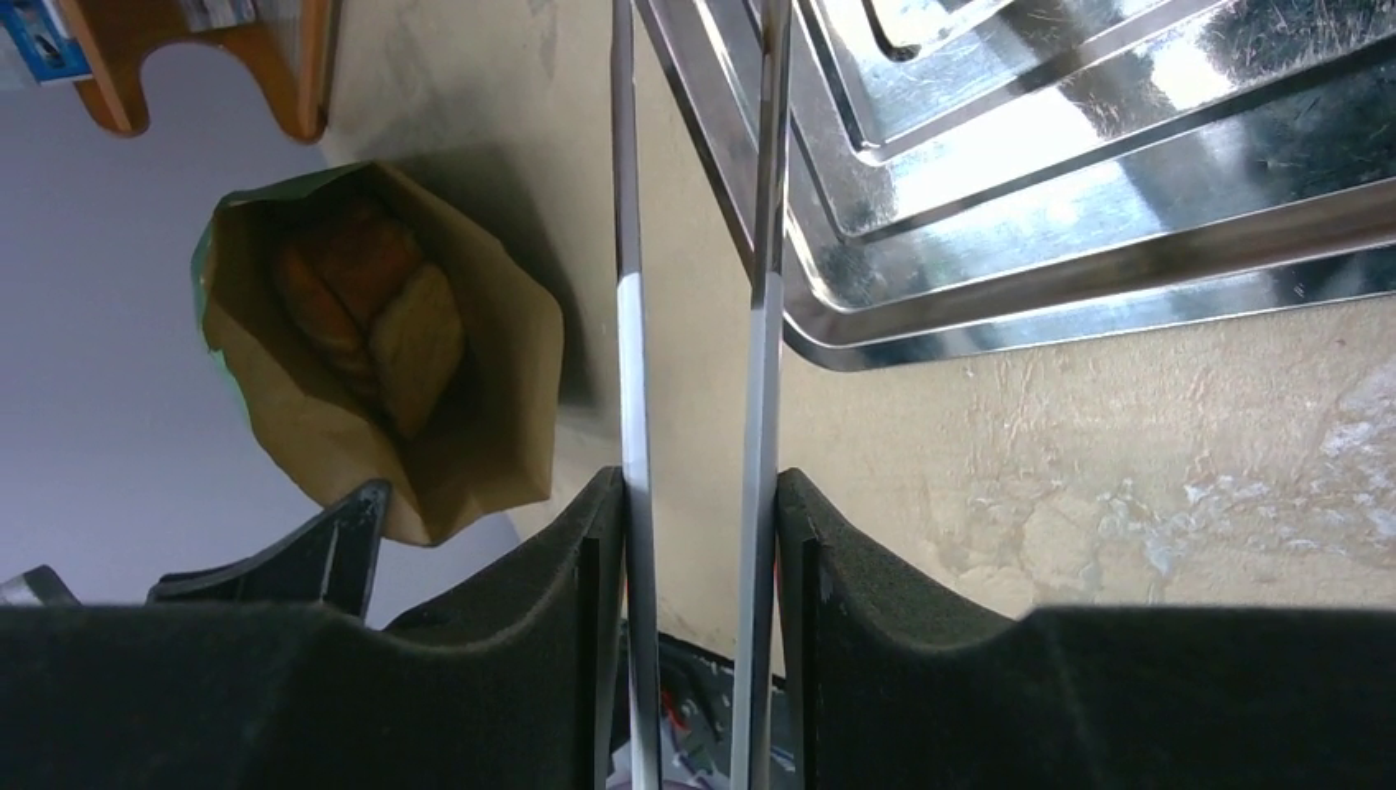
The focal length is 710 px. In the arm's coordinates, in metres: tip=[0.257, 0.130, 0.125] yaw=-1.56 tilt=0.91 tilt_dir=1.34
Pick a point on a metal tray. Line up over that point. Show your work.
Metal tray: pixel (1088, 168)
Spot straight below the gripper: (996, 309)
Offset right in the picture ≈ 0.008 m
Offset up in the picture ≈ 0.041 m
Picture right, in the arm's axes = (cos(yaw), sin(yaw)) = (cos(-1.56), sin(-1.56)) = (0.011, -1.000)
Picture up, in the arm's axes = (-sin(yaw), cos(yaw)) = (1.000, 0.011)
Move = offset right × picture right + offset up × picture up = 0.008 × (0.011, -1.000) + 0.041 × (1.000, 0.011) = (0.041, -0.008) m
Target = tip + move = (0.257, 0.130) + (0.041, -0.008) = (0.298, 0.122) m
Length of the move = √(0.041² + (-0.008)²) = 0.042 m
Lined up before moving (within 0.02 m)? 0.042 ≥ 0.02, so no
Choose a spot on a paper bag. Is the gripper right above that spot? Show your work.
Paper bag: pixel (473, 469)
Spot straight below the gripper: (996, 309)
Offset right in the picture ≈ -0.284 m
Offset up in the picture ≈ -0.236 m
Picture right, in the arm's axes = (cos(yaw), sin(yaw)) = (cos(-1.56), sin(-1.56)) = (0.011, -1.000)
Picture up, in the arm's axes = (-sin(yaw), cos(yaw)) = (1.000, 0.011)
Move = offset right × picture right + offset up × picture up = -0.284 × (0.011, -1.000) + (-0.236) × (1.000, 0.011) = (-0.239, 0.281) m
Target = tip + move = (0.257, 0.130) + (-0.239, 0.281) = (0.018, 0.411) m
Length of the move = √((-0.239)² + 0.281²) = 0.369 m
Lined up (within 0.02 m)? 0.369 ≥ 0.02, so no
